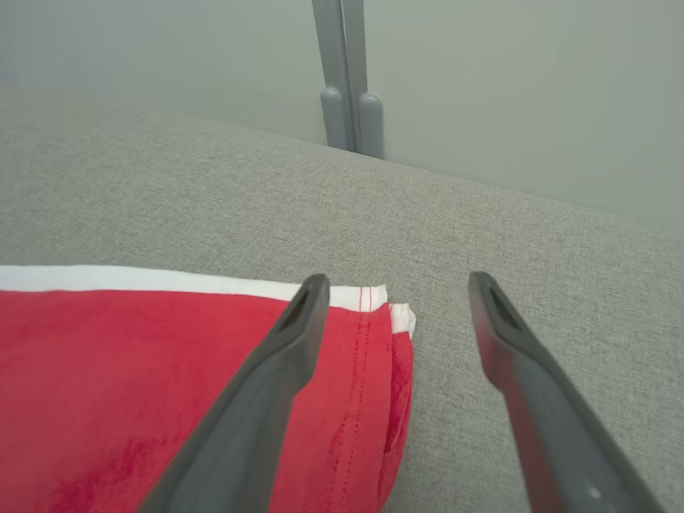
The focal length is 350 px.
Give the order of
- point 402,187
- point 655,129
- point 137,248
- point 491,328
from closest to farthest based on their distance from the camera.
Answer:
1. point 491,328
2. point 137,248
3. point 402,187
4. point 655,129

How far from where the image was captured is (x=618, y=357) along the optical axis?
0.564ft

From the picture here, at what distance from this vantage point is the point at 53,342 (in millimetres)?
184

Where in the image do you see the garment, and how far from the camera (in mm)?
[70,385], 171 mm

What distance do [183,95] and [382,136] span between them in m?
0.410

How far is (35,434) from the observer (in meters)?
0.157

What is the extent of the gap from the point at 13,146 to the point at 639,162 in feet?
2.396

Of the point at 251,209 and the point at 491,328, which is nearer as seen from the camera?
the point at 491,328

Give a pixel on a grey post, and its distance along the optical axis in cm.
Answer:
(355,78), 54.7 cm

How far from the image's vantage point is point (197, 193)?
0.872ft

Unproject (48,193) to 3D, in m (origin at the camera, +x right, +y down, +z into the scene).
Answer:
(-0.216, -0.047, 0.278)

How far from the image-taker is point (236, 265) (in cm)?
22.2

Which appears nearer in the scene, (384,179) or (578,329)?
(578,329)

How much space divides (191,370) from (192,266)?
72 millimetres

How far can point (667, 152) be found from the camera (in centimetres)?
43.3

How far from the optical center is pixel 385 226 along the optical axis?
0.238 metres

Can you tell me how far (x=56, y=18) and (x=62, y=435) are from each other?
0.855 meters

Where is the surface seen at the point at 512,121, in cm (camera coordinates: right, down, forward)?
(25.2, -20.1, 49.5)

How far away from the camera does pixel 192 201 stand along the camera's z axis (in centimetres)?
26.1
